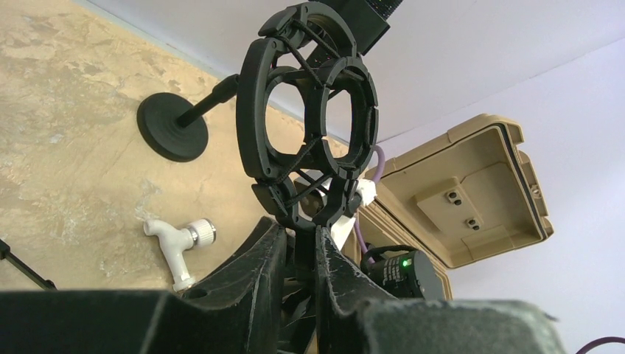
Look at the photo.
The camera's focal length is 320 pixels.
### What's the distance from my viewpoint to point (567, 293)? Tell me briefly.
Its depth is about 29 in.

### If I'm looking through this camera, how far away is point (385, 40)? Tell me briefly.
That's 25 in.

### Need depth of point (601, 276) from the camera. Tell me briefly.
Maybe 28 in.

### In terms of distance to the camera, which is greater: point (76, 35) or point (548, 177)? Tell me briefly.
Looks like point (548, 177).

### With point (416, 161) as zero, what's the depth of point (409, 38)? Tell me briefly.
6 in farther.

